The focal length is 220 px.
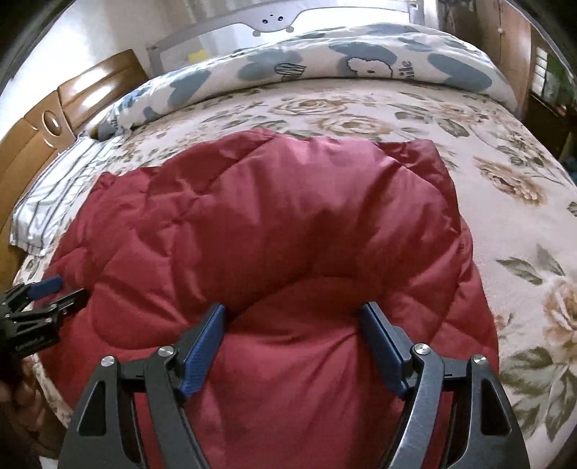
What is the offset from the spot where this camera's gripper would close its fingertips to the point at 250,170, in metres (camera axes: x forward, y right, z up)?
(0.012, -0.030, 0.088)

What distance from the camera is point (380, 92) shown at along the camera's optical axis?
0.46 meters

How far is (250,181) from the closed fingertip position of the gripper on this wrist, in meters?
0.08

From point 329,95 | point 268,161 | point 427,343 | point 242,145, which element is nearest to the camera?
point 427,343

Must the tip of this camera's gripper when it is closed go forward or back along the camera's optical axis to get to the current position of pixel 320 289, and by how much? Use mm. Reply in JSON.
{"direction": "back", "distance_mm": 20}

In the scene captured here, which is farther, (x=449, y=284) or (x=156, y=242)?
(x=156, y=242)

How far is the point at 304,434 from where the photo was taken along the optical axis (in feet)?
0.23

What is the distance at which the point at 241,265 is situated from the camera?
0.366 ft

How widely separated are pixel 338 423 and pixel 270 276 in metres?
0.08

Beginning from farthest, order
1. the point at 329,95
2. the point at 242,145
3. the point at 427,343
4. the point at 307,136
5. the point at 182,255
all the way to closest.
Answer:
the point at 329,95
the point at 307,136
the point at 242,145
the point at 182,255
the point at 427,343

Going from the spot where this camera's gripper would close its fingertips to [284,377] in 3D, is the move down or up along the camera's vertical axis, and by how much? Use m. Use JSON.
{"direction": "down", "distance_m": 0.022}

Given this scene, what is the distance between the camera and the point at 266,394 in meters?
0.08

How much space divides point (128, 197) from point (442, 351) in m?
0.29

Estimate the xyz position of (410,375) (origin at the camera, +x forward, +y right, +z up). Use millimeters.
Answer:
(63, 43, -46)

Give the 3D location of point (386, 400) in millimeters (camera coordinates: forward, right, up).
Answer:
(77, 42, -70)

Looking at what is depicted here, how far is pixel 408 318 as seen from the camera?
0.314 ft

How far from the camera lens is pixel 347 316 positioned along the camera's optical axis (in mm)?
106

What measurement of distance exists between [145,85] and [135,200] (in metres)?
1.17

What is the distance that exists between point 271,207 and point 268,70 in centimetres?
73.0

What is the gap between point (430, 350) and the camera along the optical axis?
6.7cm

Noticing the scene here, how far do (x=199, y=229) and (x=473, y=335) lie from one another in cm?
16.6

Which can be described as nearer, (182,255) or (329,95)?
(182,255)

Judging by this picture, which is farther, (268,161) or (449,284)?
(268,161)

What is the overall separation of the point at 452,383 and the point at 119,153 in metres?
1.01

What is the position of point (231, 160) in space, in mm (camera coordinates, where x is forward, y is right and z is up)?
(163, -49, 70)

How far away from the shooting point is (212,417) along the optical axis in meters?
0.07

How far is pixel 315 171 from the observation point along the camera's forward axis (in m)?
0.13
